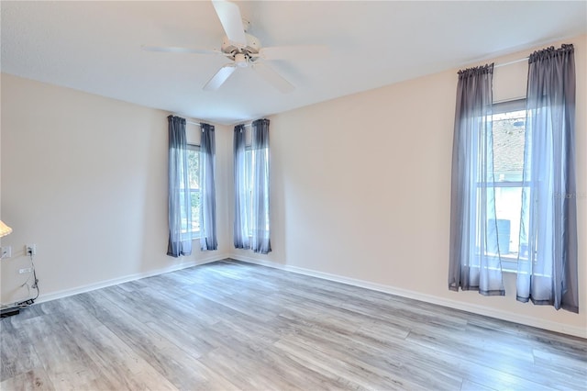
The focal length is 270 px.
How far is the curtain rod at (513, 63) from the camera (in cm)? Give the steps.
Endpoints: (494, 66), (528, 58)
True span ≈ 34.4 cm
Span in pixels = √((528 − 494)² + (66 − 58)²) = 35 px
Depth = focal length × true span ÷ span in pixels = 270 × 34.4 ÷ 35 = 265.4 cm
